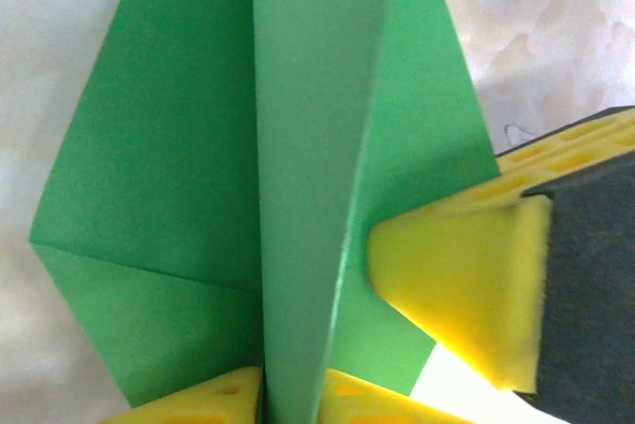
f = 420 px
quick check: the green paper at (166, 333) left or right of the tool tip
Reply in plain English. It's left for the green paper at (166, 333).
